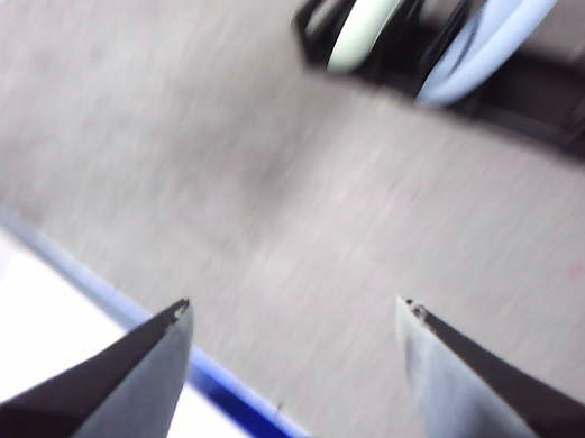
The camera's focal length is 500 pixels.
Where along the depth axis is pixel (x=570, y=253), counting from the camera? Answer in centimetres. -> 45.5
Pick the farther one: pixel (x=447, y=272) or pixel (x=84, y=304). -> pixel (x=84, y=304)
Distance of the rack near (x=565, y=103) from the lens? Answer in centimetres. -> 51.5
distance from camera to pixel (x=569, y=203)? Answer in centimetres. -> 47.5
